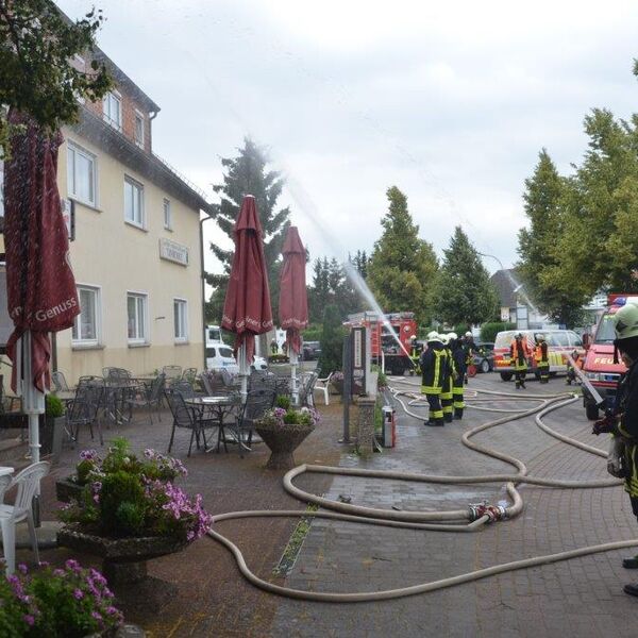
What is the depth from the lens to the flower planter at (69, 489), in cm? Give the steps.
Opposite edges: (55, 489), (82, 489)
True size parallel to the image plane ≈ 20.1 cm
Size in the image = 82 − 55 = 27 px
Focal length ≈ 770 px
Depth = focal length × true size ÷ size in the image = 770 × 20.1 ÷ 27 = 573.2 cm
